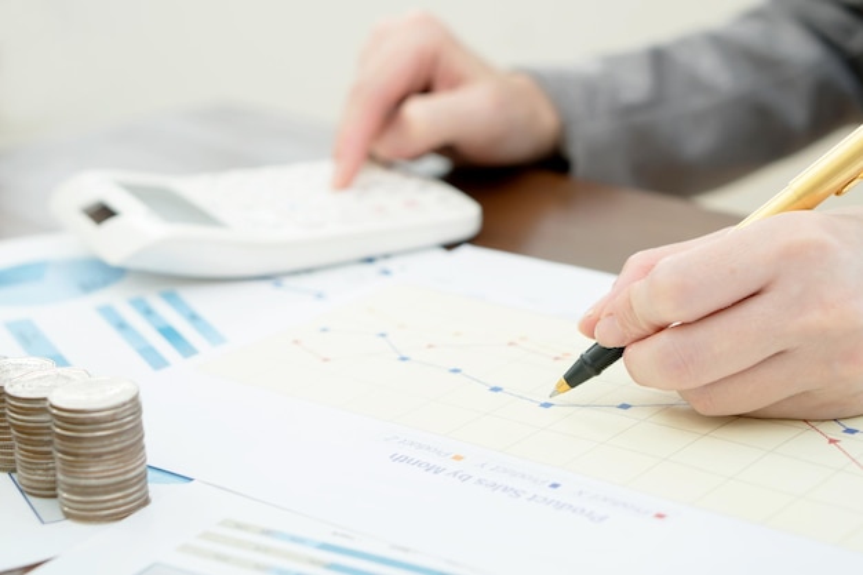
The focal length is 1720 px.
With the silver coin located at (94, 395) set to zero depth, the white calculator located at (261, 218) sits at 20 cm.
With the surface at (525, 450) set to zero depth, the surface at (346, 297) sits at 11 cm.
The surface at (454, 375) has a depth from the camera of 55 cm.
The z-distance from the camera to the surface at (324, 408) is 53 cm.
